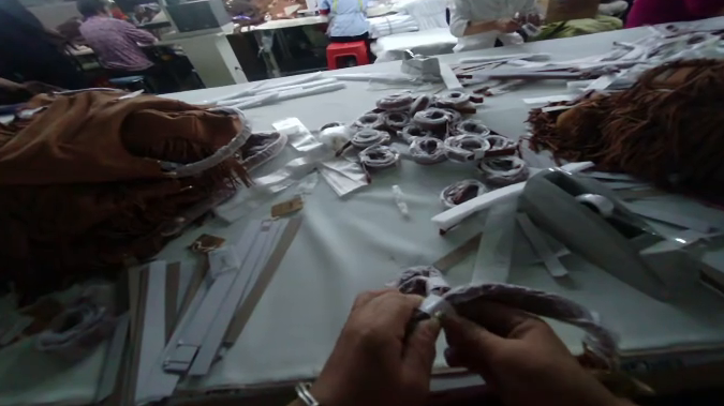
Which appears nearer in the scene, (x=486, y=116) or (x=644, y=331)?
(x=644, y=331)

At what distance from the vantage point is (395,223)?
0.596 m

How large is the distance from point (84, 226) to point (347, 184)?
0.453 meters

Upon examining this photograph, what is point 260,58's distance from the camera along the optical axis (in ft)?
9.653

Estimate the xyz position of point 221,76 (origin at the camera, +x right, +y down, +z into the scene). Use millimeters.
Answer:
(-972, -1141, 2079)

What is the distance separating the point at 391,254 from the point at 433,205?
0.457 feet

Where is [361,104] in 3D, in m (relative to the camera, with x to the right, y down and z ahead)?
(-0.002, -0.421, 1.014)

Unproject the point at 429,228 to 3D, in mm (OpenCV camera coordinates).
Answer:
(111, 50, 575)

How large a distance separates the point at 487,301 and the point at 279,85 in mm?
1233

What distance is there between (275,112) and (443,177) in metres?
0.710

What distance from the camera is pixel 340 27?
246.8 cm

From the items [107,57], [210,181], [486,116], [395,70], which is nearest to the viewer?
[210,181]

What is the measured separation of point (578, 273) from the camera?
18.96 inches

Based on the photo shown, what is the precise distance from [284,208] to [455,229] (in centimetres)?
32.5

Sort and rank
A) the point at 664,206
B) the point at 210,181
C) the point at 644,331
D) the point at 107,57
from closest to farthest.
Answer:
the point at 644,331
the point at 664,206
the point at 210,181
the point at 107,57

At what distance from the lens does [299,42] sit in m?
4.131

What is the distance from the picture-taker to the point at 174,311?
20.66 inches

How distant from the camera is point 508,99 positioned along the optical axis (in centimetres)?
88.6

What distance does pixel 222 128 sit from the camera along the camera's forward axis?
712 millimetres

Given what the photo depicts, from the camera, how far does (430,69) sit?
106.8cm

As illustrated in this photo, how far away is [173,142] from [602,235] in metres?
0.722

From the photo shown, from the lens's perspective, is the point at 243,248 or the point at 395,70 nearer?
the point at 243,248
